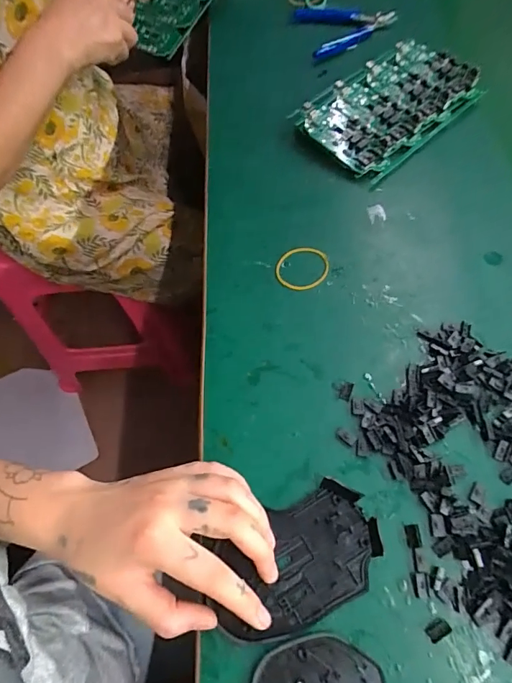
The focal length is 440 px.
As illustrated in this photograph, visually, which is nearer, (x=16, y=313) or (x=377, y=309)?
(x=377, y=309)

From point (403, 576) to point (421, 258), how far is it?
0.840ft

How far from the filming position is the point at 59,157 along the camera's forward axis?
600 mm

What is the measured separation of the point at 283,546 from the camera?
0.289 metres

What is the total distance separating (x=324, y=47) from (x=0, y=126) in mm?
379

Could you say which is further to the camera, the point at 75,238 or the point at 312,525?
the point at 75,238

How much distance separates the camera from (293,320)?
372 millimetres

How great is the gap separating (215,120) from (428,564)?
0.568m

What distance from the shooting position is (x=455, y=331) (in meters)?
0.347

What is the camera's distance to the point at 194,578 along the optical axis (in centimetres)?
25.0

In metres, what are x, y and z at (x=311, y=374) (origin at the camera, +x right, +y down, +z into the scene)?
(0.044, 0.026, 0.347)

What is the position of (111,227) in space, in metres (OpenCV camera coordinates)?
(-0.221, -0.174, 0.668)

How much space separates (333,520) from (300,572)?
0.038 meters

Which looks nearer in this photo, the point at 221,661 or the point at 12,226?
the point at 221,661

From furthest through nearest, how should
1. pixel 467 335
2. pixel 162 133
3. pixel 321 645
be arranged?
pixel 162 133 > pixel 467 335 > pixel 321 645

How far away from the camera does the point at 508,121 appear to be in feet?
1.540

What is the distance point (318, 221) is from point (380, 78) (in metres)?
0.192

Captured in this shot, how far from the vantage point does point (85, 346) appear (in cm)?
100.2

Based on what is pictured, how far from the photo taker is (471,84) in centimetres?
46.5

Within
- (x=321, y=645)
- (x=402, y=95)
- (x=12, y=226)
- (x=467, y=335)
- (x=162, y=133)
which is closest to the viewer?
(x=321, y=645)

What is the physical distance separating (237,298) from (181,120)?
0.527 metres

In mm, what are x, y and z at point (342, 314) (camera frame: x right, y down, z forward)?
(74, -23, 371)

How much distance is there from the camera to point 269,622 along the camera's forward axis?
26.0 cm
